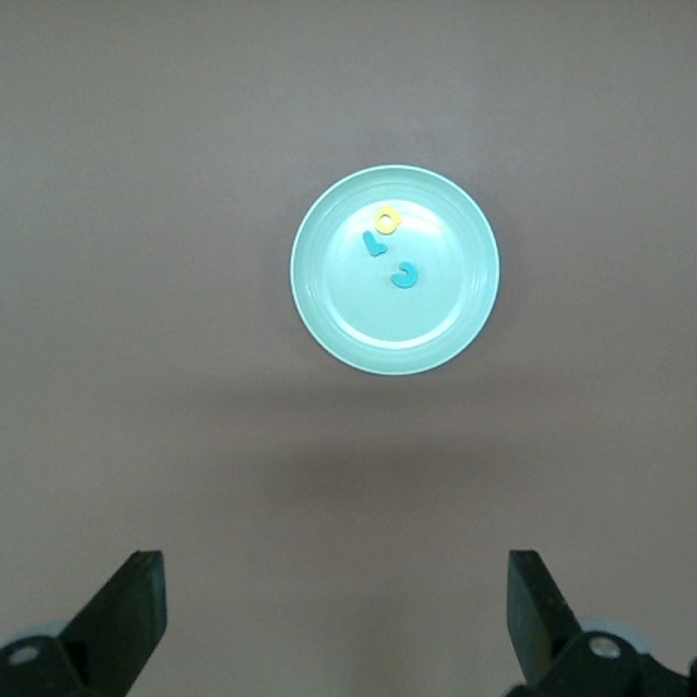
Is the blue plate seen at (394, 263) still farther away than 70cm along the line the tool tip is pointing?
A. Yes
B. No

B.

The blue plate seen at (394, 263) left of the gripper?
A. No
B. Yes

A.

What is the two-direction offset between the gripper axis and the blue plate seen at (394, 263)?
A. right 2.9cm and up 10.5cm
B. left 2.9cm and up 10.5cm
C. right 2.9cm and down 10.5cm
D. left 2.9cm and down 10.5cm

A.

